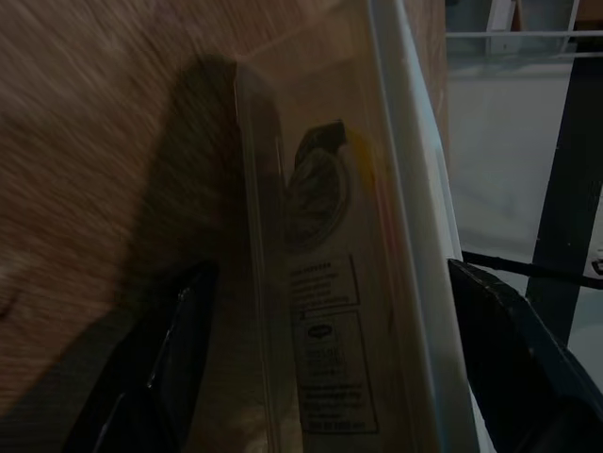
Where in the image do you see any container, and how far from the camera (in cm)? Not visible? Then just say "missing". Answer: (330,284), 10 centimetres
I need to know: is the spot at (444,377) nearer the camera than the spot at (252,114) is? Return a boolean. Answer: True
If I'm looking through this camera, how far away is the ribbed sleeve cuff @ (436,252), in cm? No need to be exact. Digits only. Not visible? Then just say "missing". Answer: missing
